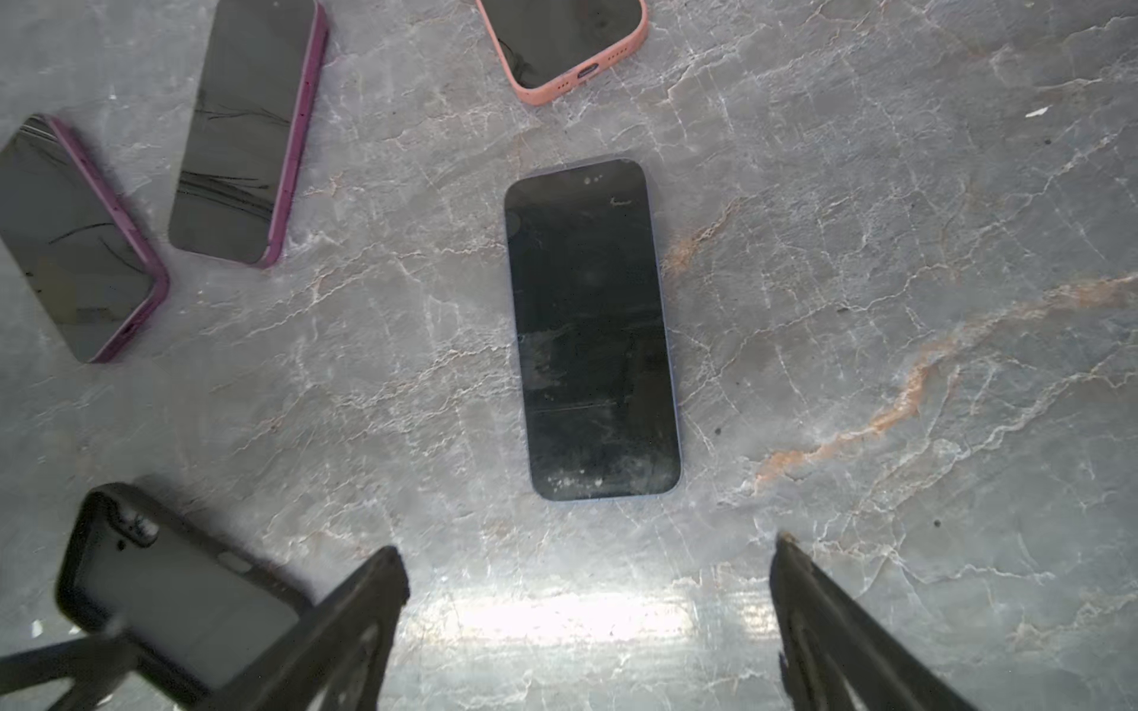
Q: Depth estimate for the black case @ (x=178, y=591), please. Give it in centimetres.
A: Roughly 22.2 centimetres.
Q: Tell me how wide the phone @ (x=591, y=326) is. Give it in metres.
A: It measures about 0.069 metres.
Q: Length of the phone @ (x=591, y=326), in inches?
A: I make the phone @ (x=591, y=326) about 5.7 inches.
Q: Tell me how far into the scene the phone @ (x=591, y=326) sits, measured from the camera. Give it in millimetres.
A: 187 millimetres or so.
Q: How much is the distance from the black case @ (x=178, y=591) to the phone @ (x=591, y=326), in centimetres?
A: About 26.7 centimetres apart.
